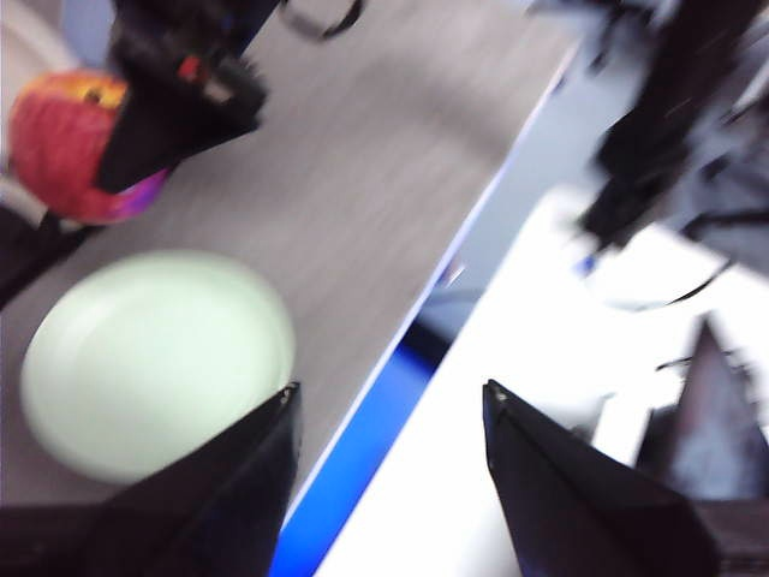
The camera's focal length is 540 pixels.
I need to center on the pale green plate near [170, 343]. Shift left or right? Left
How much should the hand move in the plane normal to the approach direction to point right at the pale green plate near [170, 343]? Left: 19.5 centimetres, down: 13.9 centimetres
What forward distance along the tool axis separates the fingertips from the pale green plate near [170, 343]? 32.4 centimetres
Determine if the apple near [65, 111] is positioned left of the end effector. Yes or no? Yes
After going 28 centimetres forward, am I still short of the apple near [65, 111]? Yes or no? No
